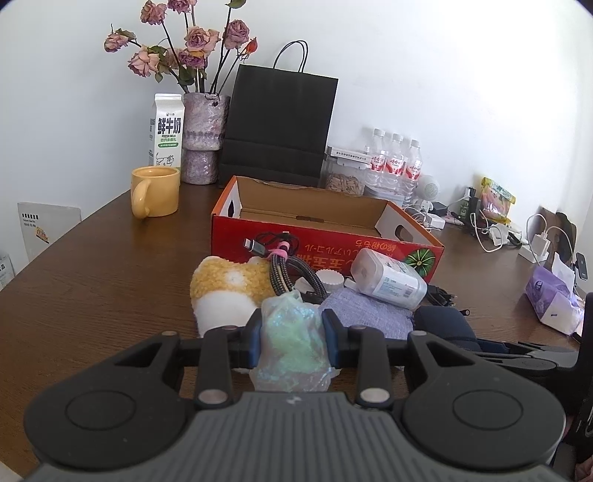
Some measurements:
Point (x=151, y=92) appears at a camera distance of 64 cm.
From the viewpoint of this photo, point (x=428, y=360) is 7 cm away.
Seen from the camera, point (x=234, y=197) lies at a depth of 47 cm.
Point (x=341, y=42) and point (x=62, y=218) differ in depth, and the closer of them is point (x=341, y=42).
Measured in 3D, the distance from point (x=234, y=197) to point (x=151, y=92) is 51 cm.
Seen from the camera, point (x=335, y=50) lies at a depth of 63 cm.
